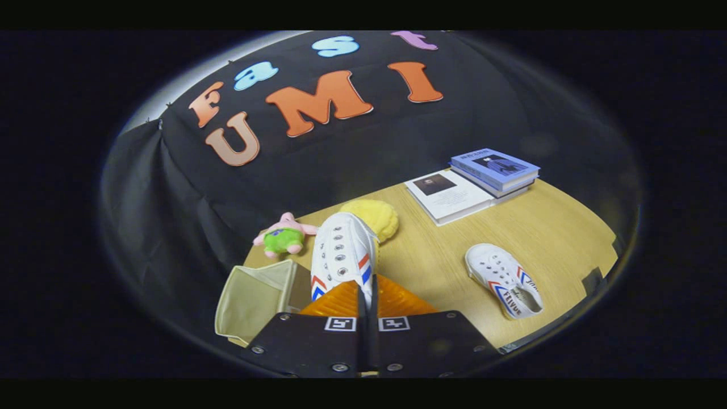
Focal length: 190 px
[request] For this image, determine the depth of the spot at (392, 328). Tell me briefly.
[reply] 0.064 m or so.
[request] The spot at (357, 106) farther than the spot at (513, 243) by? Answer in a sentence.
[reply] It's 0.339 m farther away.
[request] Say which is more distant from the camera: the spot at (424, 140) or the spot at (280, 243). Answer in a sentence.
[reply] It's the spot at (424, 140).
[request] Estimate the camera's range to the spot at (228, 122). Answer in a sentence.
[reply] The depth is 0.586 m.
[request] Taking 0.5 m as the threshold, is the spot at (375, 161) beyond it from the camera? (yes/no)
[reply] yes
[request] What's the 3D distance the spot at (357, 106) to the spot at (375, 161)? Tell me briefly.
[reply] About 0.286 m, straight-line.
